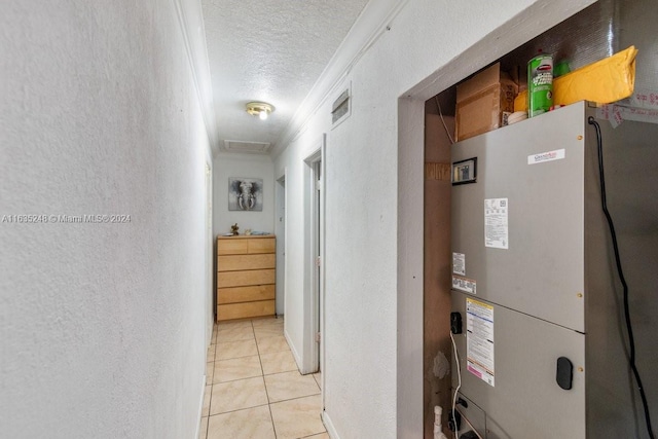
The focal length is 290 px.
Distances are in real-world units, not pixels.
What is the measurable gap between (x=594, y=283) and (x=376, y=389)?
3.39 ft

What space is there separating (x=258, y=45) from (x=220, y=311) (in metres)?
3.42

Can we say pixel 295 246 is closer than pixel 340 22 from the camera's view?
No

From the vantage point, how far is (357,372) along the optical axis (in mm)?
1652

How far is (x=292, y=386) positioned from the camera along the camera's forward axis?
2.63 meters

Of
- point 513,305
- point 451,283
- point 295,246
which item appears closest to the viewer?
point 513,305

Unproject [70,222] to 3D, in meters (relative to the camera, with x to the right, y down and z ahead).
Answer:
(-0.42, 0.00, 0.47)

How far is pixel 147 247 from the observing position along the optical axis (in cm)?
86

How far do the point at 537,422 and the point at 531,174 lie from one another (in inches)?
32.3

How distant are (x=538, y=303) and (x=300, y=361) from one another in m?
2.46

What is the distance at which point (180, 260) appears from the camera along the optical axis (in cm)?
142

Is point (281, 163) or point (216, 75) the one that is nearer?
point (216, 75)

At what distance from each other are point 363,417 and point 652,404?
3.82ft

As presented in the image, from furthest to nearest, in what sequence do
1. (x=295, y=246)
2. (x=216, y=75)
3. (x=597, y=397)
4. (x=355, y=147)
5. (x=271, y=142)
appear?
(x=271, y=142) → (x=295, y=246) → (x=216, y=75) → (x=355, y=147) → (x=597, y=397)

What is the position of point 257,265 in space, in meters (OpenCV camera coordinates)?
(-1.04, 0.67, 4.19)

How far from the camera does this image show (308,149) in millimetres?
2633

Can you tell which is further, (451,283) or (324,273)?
(324,273)

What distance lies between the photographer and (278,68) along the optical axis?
6.33 ft

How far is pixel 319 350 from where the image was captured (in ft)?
9.52

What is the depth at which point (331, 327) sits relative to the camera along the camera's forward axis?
210cm

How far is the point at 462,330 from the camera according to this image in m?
1.26

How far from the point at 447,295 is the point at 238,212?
3788 millimetres

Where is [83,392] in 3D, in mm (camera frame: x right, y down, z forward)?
(-417, 294, 492)
